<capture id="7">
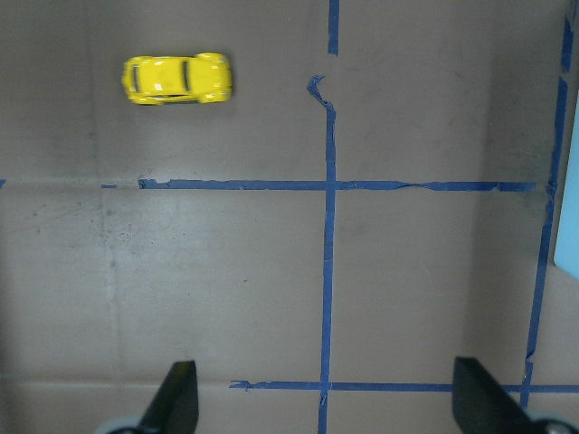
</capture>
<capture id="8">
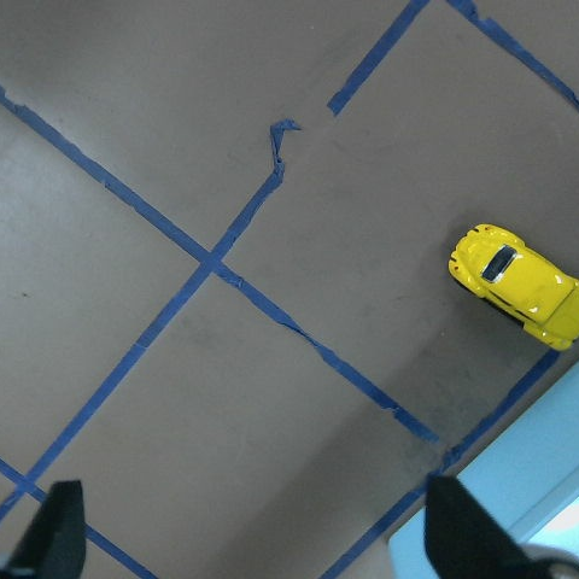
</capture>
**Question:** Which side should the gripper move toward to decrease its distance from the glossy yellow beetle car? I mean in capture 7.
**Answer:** left

